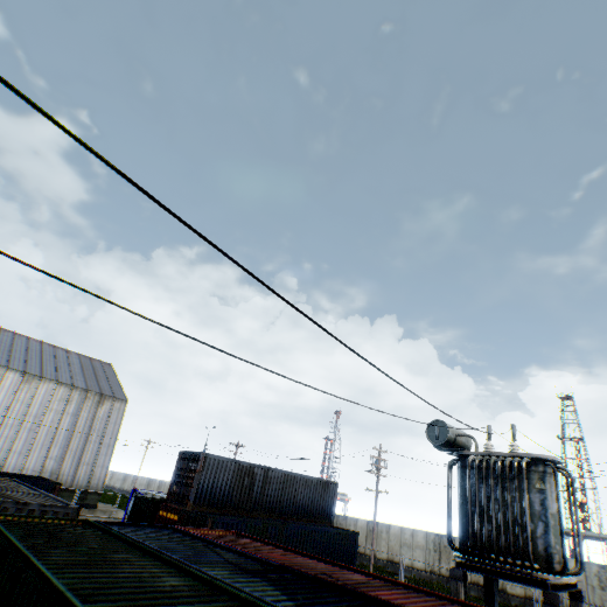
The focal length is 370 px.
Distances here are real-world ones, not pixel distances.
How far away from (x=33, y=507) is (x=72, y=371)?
35.3m

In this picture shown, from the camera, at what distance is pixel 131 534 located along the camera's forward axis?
399 inches

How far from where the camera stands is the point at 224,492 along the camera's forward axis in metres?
21.5

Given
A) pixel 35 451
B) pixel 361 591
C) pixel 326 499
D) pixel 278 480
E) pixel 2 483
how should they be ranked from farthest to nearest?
1. pixel 35 451
2. pixel 326 499
3. pixel 278 480
4. pixel 2 483
5. pixel 361 591

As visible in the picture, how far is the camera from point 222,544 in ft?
33.2

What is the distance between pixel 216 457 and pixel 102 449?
24.1m

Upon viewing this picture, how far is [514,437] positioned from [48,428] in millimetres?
40785

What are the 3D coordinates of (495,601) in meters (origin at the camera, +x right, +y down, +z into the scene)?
(5.47, 8.50, 9.85)

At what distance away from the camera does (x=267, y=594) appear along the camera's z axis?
6.27 meters

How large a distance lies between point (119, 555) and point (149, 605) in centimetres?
321

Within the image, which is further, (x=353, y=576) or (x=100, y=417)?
(x=100, y=417)

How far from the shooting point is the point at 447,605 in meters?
7.51

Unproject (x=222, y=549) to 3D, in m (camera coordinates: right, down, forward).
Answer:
(-2.22, 6.84, 10.02)

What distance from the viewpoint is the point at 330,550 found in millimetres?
22667

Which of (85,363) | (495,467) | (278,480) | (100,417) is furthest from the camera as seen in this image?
(85,363)

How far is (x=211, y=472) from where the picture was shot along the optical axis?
69.6 ft

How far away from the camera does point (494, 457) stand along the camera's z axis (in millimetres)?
10082

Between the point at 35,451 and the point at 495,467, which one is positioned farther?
the point at 35,451

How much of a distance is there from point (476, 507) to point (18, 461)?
3942 centimetres

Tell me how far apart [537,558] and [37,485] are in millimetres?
27651

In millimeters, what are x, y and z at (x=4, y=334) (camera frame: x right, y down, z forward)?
(-34119, 3798, 44168)

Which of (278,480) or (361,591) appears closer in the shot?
(361,591)

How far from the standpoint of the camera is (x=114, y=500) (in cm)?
5462
